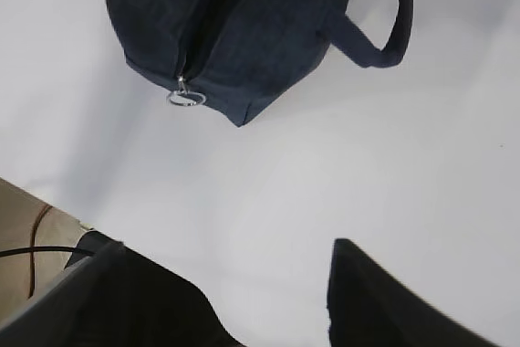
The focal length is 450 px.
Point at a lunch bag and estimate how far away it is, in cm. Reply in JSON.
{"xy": [274, 29], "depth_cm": 24.0}
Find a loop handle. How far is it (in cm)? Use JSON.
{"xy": [397, 29], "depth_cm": 32.8}
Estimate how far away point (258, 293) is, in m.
0.410
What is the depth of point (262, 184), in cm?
41.6
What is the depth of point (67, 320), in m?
0.082
